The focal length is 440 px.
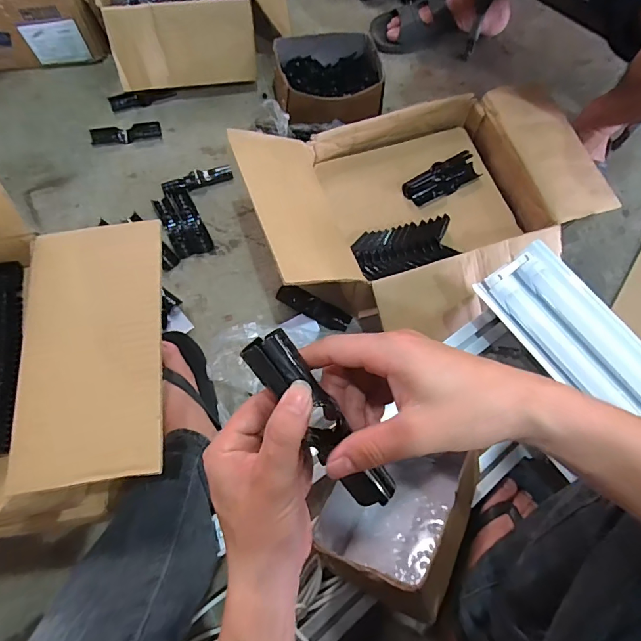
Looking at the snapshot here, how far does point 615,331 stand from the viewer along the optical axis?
52.7 cm

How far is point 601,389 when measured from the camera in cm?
51.0

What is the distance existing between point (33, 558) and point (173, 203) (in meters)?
0.591

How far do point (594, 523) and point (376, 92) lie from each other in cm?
79.6

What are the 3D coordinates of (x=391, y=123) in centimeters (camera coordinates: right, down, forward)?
(12.2, -33.9, 75.4)

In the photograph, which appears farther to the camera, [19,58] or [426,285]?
[19,58]

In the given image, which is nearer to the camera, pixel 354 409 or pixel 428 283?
pixel 354 409

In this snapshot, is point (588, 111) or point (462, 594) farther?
point (588, 111)

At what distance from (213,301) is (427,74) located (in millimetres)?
709

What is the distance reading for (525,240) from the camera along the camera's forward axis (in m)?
0.663

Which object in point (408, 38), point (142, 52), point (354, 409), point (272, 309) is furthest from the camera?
point (408, 38)

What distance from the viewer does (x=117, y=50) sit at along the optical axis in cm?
81.9

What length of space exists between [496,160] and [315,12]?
0.596 m

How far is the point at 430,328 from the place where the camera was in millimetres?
643

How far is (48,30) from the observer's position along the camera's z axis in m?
0.843

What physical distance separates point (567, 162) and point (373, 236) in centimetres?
36.0

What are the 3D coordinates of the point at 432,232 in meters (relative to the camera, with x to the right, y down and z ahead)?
(0.176, -0.138, 0.690)

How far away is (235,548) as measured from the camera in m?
0.262

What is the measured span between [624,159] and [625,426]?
0.909m

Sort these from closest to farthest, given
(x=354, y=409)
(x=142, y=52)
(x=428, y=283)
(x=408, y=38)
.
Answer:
(x=354, y=409), (x=428, y=283), (x=142, y=52), (x=408, y=38)

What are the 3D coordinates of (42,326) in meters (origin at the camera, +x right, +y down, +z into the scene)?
(-0.274, 0.005, 0.432)

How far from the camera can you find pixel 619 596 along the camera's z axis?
319 millimetres

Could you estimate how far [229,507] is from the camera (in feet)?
0.867
